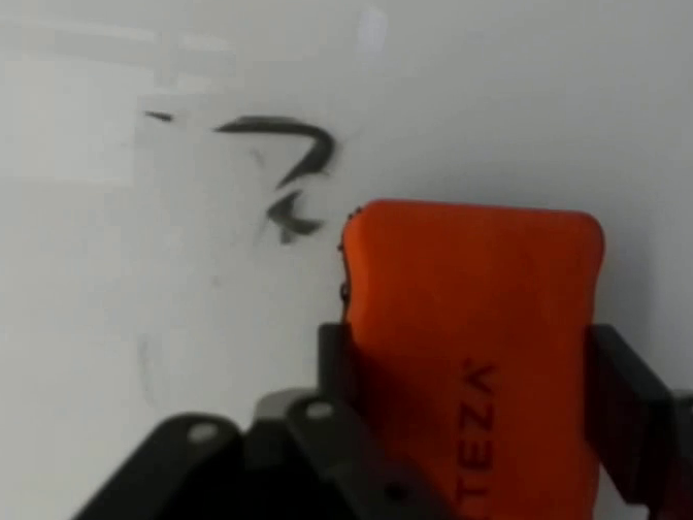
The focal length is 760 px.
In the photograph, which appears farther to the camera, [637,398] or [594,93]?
[594,93]

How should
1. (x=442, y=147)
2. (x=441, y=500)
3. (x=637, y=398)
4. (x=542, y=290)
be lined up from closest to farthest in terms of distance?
(x=441, y=500) < (x=637, y=398) < (x=542, y=290) < (x=442, y=147)

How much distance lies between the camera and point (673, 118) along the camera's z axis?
194mm

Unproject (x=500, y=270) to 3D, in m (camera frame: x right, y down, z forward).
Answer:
(0.032, 0.002, 0.160)

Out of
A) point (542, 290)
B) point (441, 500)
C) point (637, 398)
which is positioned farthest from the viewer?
point (542, 290)

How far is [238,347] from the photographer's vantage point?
0.174 meters

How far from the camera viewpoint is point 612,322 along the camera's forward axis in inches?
7.53

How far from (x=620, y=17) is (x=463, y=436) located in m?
0.111

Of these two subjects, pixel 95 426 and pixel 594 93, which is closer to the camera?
pixel 95 426

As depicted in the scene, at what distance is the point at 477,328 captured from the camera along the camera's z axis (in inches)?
6.25

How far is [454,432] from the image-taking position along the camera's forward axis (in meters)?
0.157

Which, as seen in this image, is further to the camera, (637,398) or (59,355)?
(59,355)

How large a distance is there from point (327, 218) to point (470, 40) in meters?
0.055

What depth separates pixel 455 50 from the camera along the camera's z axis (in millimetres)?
184

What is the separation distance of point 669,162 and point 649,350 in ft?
0.156

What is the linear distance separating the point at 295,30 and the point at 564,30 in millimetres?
66

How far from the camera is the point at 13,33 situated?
16.3 cm

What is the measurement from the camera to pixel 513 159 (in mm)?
188

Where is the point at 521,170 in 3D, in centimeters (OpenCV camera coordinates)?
(4.3, -2.2, 18.8)

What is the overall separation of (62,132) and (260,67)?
4.6cm

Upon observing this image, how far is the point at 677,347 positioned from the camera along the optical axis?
0.195 m

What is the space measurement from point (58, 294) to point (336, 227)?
0.065m

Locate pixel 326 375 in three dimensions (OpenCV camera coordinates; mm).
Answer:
(-4, 21, 139)
